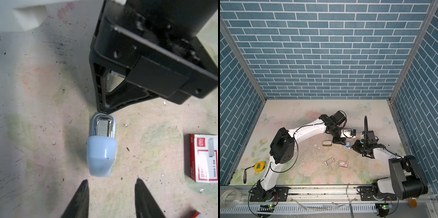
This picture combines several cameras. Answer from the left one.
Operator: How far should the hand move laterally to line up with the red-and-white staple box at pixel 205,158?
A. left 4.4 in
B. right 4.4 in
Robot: B.
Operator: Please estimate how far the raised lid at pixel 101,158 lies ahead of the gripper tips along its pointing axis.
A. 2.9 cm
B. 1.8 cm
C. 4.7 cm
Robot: A.
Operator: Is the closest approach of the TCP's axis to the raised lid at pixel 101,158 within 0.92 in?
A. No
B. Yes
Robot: B.
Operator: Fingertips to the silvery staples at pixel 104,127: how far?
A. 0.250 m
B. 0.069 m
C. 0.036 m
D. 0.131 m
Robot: B.
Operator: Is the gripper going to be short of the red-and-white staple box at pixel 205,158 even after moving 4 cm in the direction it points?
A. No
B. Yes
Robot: B.
